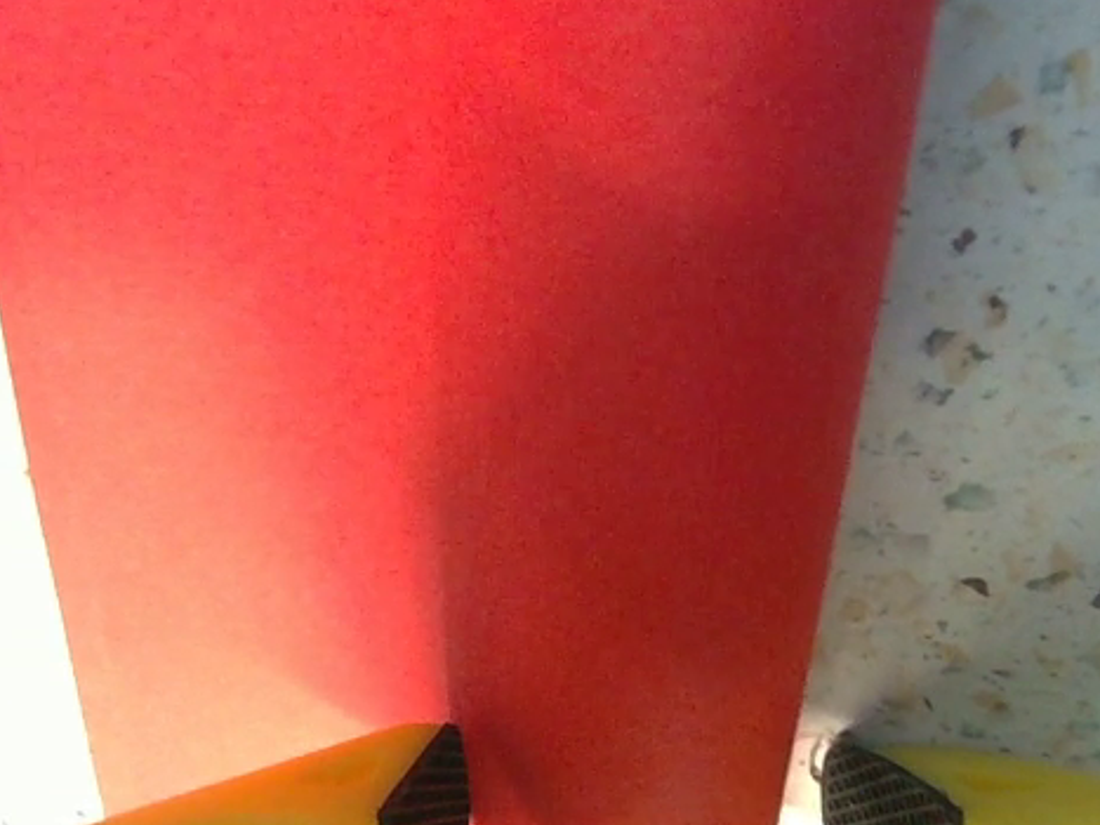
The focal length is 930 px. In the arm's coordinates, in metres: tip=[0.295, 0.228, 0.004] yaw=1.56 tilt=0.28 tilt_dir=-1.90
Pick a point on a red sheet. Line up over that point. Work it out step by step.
Red sheet: at (434, 199)
Going straight down, the gripper lands at: (669, 769)
Gap right in the image ≈ -0.019 m
Gap up in the image ≈ 0.056 m
Image right, in the arm's axes = (cos(yaw), sin(yaw)) = (cos(1.56), sin(1.56)) = (0.011, 1.000)
Image up, in the arm's axes = (-sin(yaw), cos(yaw)) = (-1.000, 0.011)
Move = gap right × image right + gap up × image up = -0.019 × (0.011, 1.000) + 0.056 × (-1.000, 0.011) = (-0.056, -0.018) m
Target = tip + move = (0.295, 0.228) + (-0.056, -0.018) = (0.239, 0.210) m
Distance to move = √((-0.056)² + (-0.018)²) = 0.059 m
Lined up already (within 0.02 m)? 0.059 ≥ 0.02, so no
